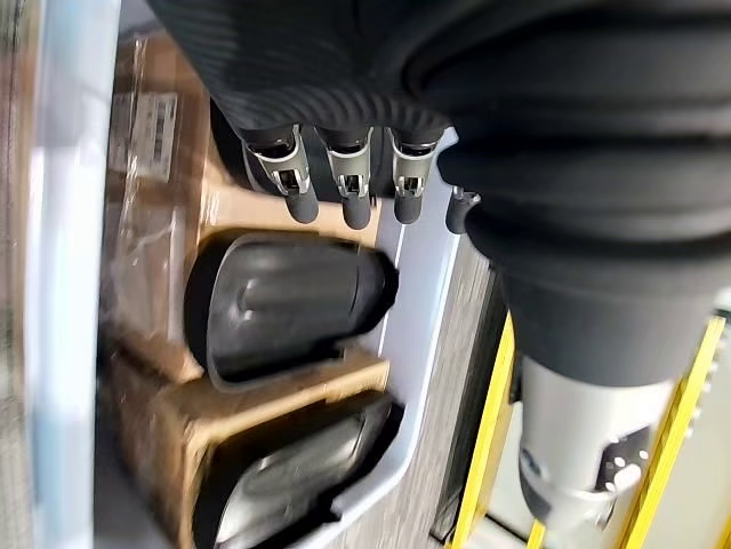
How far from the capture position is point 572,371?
6.2 centimetres

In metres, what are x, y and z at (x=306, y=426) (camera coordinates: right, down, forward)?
(-0.074, 0.145, 0.399)

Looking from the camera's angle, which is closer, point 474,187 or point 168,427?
point 474,187

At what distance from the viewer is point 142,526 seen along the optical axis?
1.265 feet

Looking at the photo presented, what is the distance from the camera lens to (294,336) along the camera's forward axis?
409 millimetres

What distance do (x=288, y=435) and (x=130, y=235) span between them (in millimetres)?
269

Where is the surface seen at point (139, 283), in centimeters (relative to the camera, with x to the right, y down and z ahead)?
(-23.8, -1.2, 36.6)

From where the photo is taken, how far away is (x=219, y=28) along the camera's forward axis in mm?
68

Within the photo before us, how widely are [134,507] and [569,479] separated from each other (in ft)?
1.619

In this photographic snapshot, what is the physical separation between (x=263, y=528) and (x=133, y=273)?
296 mm

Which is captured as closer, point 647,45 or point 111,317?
point 647,45

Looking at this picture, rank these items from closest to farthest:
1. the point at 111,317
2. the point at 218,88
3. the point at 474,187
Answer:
the point at 474,187
the point at 218,88
the point at 111,317

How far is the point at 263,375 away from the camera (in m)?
0.389

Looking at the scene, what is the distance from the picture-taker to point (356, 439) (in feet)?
1.486

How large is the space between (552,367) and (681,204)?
0.032m

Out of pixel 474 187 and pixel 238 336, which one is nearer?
pixel 474 187

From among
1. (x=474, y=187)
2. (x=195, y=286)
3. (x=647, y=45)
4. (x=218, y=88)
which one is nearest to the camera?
(x=647, y=45)

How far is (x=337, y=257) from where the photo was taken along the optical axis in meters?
0.428

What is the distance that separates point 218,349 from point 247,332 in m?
0.031

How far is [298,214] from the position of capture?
167mm

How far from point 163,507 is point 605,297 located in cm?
45.4

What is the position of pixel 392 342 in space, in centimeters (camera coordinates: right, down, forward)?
(2.8, 7.1, 53.7)

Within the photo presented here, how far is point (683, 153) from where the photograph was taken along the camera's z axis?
4.3cm
